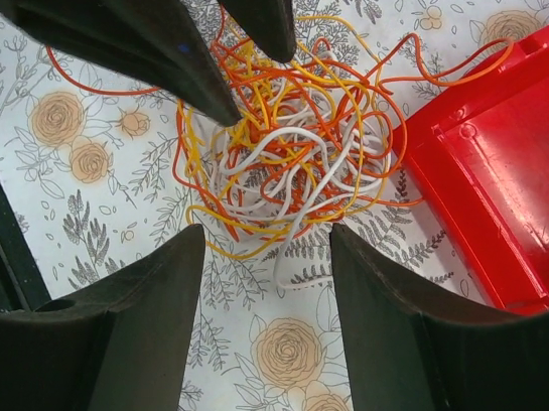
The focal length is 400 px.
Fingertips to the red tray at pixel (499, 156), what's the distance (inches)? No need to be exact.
6
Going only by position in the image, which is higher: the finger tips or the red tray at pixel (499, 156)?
the red tray at pixel (499, 156)
